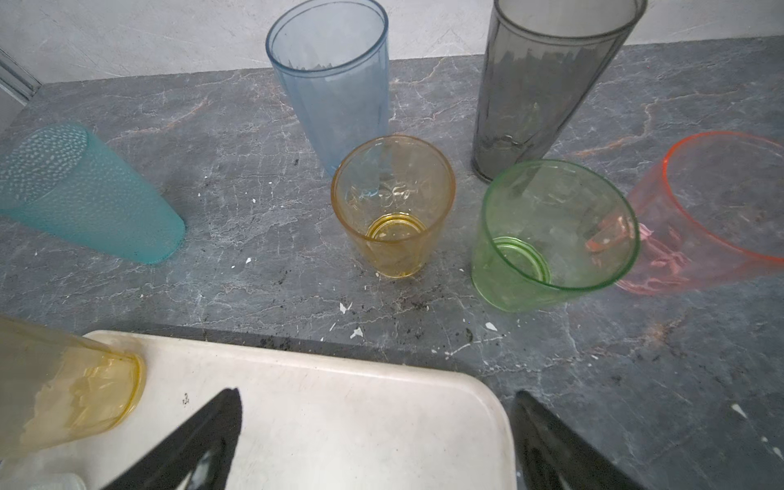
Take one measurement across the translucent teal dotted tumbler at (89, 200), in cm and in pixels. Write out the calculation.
True span ≈ 7.7 cm
Opposite edges: (74, 242), (109, 148)
Apparent span = √((109 − 74)² + (242 − 148)²) = 100 px
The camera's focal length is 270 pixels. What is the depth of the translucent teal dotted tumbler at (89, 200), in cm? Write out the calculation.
Distance = focal length × true span ÷ apparent span = 270 × 7.7 ÷ 100 = 20.8 cm
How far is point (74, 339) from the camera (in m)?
0.195
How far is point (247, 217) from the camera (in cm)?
30.0
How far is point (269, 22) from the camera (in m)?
0.382
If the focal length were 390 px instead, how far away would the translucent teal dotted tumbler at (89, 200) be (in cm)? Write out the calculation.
Distance = focal length × true span ÷ apparent span = 390 × 7.7 ÷ 100 = 30.0 cm
